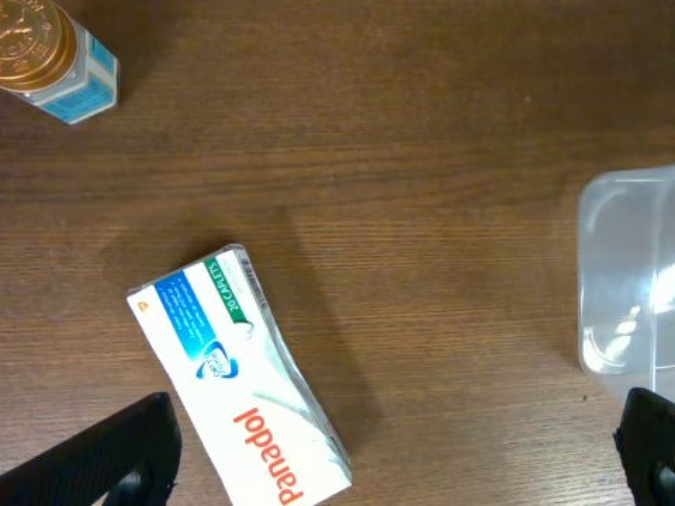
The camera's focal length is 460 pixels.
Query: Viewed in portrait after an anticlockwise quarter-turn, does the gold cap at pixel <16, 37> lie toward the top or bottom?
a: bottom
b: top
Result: a
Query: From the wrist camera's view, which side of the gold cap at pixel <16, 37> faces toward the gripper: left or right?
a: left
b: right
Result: b
